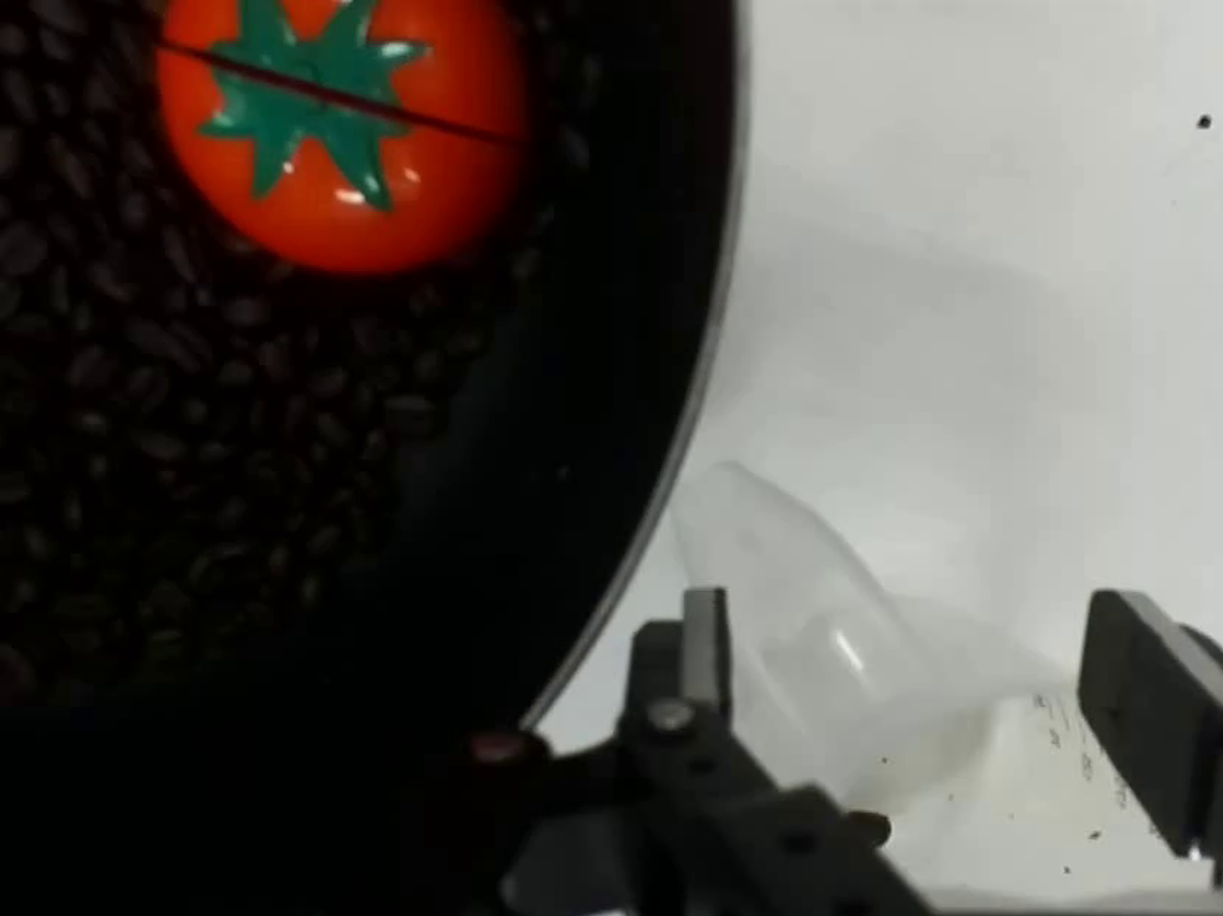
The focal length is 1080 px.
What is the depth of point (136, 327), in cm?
21.0
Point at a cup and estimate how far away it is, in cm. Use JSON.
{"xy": [1017, 795], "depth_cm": 28.2}
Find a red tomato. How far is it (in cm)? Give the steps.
Position in the image: (352, 234)
Edges: (168, 138), (531, 138)
Apparent size = 531 − 168 = 363 px
Real size ≈ 5.8 cm
Depth = focal length × real size / apparent size = 1080 × 5.8 / 363 = 17.3 cm
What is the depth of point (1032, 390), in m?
0.252
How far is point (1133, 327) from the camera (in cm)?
25.1
